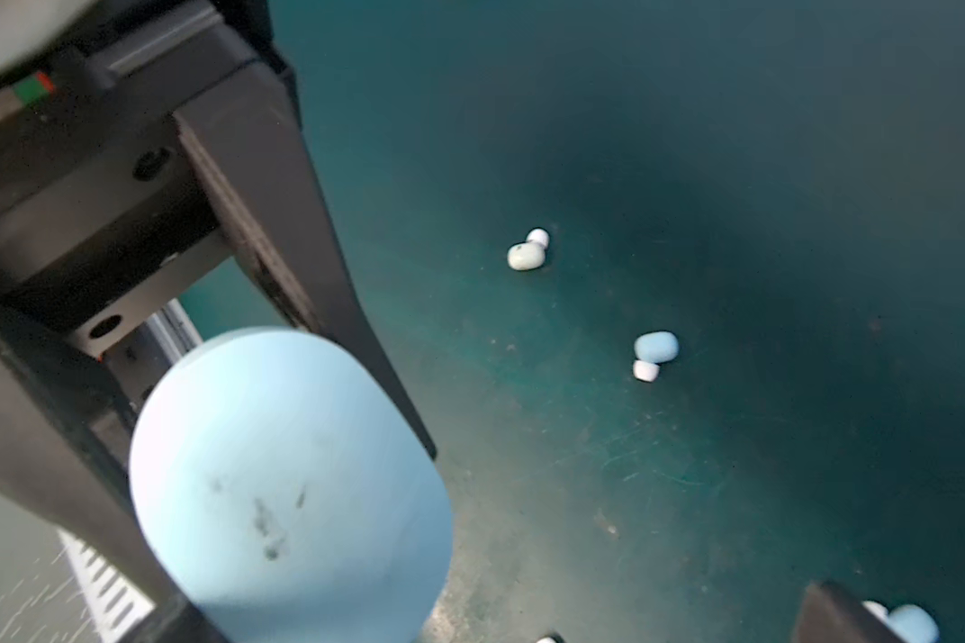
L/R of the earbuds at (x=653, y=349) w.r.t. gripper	Right.
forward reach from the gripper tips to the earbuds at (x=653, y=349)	0.215 m.
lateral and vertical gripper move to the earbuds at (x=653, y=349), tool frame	Right: 0.087 m, then down: 0.086 m.
